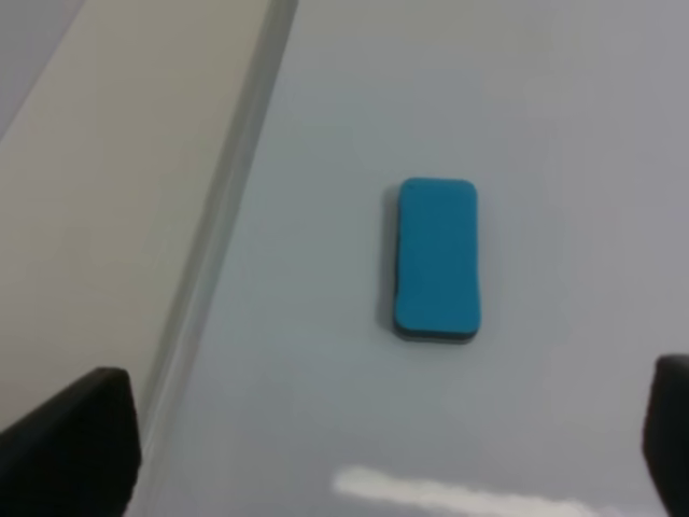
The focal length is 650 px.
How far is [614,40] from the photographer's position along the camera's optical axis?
1.716 feet

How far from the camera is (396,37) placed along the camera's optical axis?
20.99 inches

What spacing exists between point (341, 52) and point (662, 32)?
0.256 metres

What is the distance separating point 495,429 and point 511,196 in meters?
0.162

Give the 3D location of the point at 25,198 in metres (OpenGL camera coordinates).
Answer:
(-0.229, 0.045, -0.464)

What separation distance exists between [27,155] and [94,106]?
0.065 metres

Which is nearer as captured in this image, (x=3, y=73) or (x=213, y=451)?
(x=213, y=451)

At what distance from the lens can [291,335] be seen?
40.1 cm

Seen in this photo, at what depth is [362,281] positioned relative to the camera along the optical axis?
418mm

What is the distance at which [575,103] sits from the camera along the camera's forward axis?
1.601ft

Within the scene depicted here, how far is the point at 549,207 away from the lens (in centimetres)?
44.1

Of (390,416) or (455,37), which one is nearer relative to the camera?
(390,416)

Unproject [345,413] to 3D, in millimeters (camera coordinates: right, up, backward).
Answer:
(-3, -86, -375)

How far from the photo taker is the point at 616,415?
36.8cm

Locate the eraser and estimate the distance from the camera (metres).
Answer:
(435,260), 0.408 metres

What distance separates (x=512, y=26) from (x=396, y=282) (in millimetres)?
261

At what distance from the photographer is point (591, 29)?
52.9cm
